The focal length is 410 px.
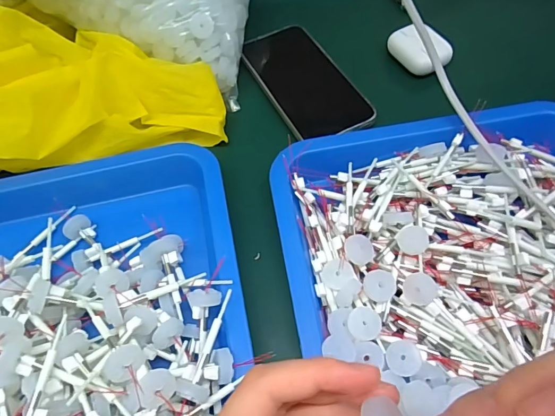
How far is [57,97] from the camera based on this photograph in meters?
0.33

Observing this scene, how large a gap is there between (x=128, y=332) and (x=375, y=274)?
0.524ft

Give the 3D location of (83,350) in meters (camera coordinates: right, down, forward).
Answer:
(-0.118, 0.087, 0.248)

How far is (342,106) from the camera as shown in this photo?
37.6 centimetres

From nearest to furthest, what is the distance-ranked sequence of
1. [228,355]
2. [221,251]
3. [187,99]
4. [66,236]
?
[228,355]
[221,251]
[66,236]
[187,99]

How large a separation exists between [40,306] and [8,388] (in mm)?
47

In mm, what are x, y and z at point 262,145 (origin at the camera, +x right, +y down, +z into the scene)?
(-14, -58, 379)

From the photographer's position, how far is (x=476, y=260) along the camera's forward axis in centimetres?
28.2

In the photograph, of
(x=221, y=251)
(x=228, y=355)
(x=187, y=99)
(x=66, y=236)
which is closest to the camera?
(x=228, y=355)

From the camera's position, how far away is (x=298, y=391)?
5.70 inches

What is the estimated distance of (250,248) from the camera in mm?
325

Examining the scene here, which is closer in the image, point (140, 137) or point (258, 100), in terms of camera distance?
point (140, 137)

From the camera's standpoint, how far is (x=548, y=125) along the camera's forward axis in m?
0.34

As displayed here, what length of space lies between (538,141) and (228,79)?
27.9 centimetres

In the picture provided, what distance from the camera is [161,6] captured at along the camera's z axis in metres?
0.35

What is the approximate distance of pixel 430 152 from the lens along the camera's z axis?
32.5 centimetres

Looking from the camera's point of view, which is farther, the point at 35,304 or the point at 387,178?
the point at 387,178

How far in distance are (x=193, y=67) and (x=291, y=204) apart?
155 mm

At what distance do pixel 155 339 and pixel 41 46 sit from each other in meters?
0.29

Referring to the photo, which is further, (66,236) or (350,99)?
(350,99)

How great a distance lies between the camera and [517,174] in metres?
0.30

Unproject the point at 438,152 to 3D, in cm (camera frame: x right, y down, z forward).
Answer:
(12.7, -4.4, 32.3)
